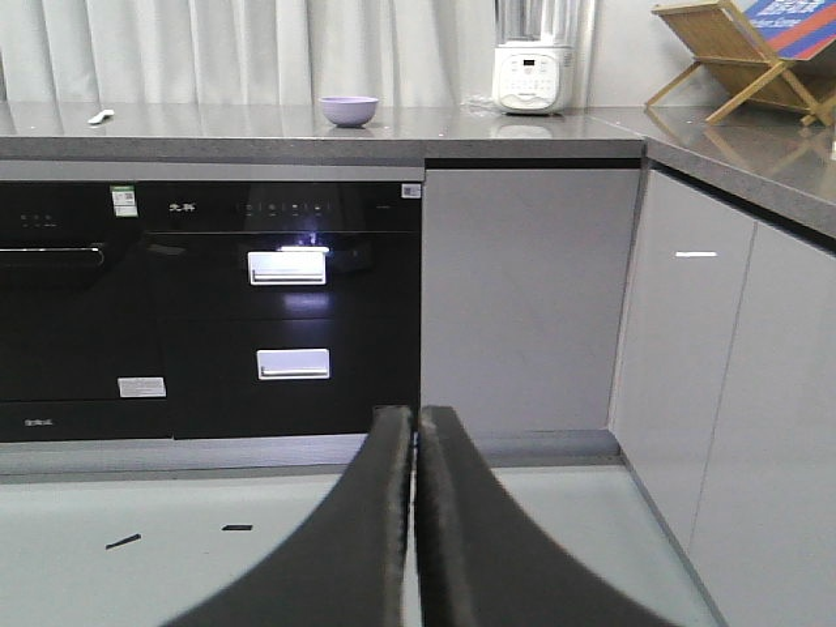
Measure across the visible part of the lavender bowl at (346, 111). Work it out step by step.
True size ≈ 11.6 cm
Endpoints: (323, 111), (374, 111)
Size in pixels = 374 − 323 = 51 px
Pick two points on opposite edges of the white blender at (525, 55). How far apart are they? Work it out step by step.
True size ≈ 19.9 cm
Endpoints: (495, 55), (572, 57)
Size in pixels = √((572 − 495)² + (57 − 55)²) = 77 px
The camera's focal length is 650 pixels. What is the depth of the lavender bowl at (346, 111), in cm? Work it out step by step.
Depth = focal length × true size / size in pixels = 650 × 11.6 / 51 = 147.8 cm
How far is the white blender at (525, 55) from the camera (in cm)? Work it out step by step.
Depth = focal length × true size / size in pixels = 650 × 19.9 / 77 = 168.0 cm
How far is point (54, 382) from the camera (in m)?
1.49
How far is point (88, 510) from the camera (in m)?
1.50
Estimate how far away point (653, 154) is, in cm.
130.7
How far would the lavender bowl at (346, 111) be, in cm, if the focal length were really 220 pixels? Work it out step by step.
Depth = focal length × true size / size in pixels = 220 × 11.6 / 51 = 50.0 cm
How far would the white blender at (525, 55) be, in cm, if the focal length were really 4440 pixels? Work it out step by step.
Depth = focal length × true size / size in pixels = 4440 × 19.9 / 77 = 1147.5 cm
